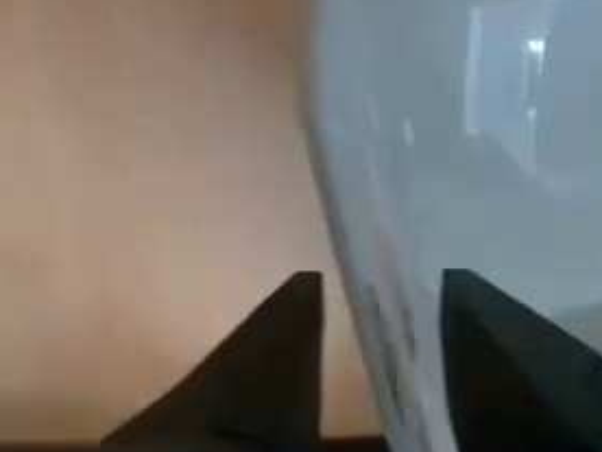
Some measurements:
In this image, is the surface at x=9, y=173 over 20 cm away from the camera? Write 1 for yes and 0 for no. 0
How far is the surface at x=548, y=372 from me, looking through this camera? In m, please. Its depth is about 0.074 m.
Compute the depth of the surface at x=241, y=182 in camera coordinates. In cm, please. The camera is 15.0 cm from the surface at x=241, y=182.
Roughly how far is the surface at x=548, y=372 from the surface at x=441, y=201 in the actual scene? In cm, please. I'd say 7.9 cm.
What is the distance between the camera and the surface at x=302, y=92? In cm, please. That's 13.7 cm.
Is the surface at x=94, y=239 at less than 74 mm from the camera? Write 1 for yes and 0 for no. 0
